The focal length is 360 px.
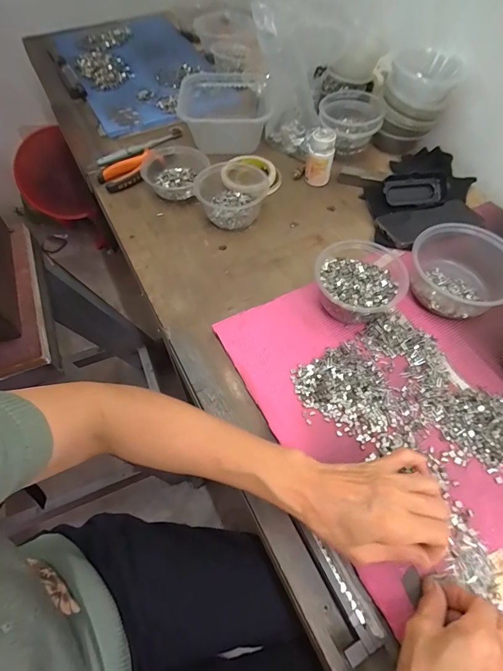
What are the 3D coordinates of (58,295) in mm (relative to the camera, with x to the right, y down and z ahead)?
(-412, -86, 778)

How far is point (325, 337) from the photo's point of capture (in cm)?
47.9

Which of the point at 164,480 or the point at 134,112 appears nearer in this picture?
the point at 134,112

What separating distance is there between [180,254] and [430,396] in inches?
15.66

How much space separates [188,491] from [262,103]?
3.211 ft

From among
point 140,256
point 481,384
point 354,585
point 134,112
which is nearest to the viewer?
point 354,585

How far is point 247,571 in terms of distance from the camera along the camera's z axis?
0.45 m

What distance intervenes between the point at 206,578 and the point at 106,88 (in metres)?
0.94

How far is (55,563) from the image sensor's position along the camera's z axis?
424 millimetres

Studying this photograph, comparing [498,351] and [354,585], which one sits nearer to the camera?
[354,585]

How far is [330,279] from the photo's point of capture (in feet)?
1.51

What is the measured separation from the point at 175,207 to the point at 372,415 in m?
0.46

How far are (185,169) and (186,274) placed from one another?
0.762ft

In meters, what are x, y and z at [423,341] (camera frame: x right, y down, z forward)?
(0.221, 0.008, 0.469)

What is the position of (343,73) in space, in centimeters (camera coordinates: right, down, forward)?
(17.6, -50.0, 69.5)

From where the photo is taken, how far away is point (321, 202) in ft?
2.07

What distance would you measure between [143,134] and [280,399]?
0.60m

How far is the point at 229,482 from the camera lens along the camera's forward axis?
324 mm

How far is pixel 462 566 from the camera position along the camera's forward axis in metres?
0.34

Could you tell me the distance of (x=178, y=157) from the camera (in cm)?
63.5

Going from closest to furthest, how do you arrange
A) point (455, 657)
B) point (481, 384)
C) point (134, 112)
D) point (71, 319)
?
point (455, 657) → point (481, 384) → point (134, 112) → point (71, 319)

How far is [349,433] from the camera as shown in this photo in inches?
16.21

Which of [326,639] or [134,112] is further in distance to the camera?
[134,112]
